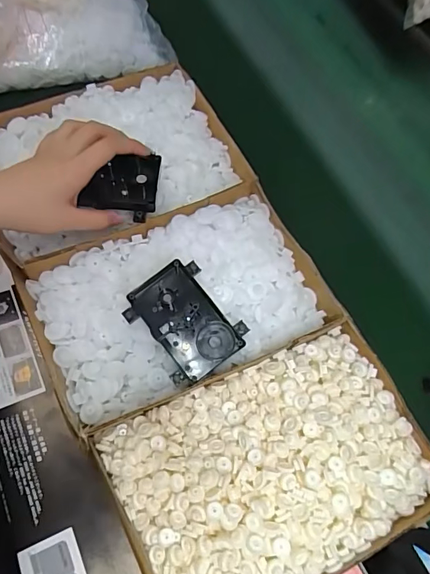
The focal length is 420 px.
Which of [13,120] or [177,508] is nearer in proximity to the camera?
[177,508]

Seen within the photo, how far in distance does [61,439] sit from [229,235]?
0.255 m

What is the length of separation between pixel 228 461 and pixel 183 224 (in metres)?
0.229

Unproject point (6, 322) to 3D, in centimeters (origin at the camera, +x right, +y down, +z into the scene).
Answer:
(-21.2, 3.7, 40.6)

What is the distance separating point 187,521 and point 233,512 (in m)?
0.037

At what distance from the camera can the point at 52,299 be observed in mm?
388

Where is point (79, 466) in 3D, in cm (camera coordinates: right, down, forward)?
(-12.3, 16.2, 35.8)

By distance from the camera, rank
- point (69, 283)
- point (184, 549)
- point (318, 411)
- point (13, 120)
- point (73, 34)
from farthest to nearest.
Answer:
point (73, 34), point (13, 120), point (69, 283), point (318, 411), point (184, 549)

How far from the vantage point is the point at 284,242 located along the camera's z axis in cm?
43.6

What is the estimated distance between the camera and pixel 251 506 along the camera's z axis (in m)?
0.315

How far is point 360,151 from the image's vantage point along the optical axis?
0.770m

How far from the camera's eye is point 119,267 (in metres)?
0.400

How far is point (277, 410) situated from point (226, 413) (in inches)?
1.75

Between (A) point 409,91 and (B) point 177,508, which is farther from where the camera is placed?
(A) point 409,91

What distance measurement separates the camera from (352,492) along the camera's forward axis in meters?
0.335

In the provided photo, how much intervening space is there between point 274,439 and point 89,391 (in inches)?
6.66

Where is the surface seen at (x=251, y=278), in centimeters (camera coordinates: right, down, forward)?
(3.4, -0.7, 41.3)

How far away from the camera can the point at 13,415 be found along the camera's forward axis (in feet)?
1.204

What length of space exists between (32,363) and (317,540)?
0.967ft

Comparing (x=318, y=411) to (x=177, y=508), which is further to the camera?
(x=318, y=411)

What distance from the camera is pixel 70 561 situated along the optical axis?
325 mm

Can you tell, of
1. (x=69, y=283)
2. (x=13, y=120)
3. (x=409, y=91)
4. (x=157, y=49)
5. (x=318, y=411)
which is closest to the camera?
(x=318, y=411)

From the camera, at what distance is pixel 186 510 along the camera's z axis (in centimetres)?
31.7
